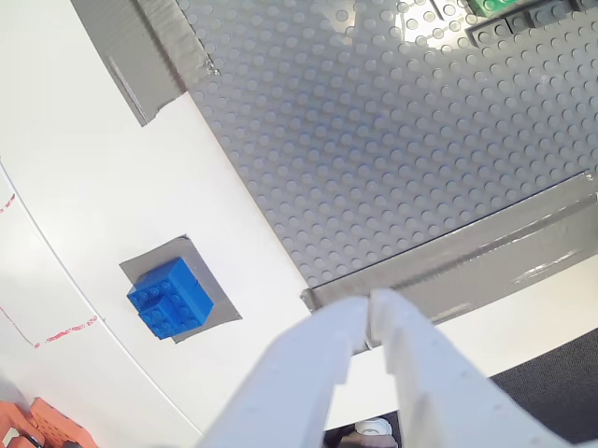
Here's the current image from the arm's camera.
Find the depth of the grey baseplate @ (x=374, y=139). About 0.220 meters.
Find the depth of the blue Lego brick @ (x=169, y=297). About 0.245 meters.
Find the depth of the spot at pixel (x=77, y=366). About 0.304 meters.
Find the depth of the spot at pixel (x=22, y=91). About 0.226 meters.
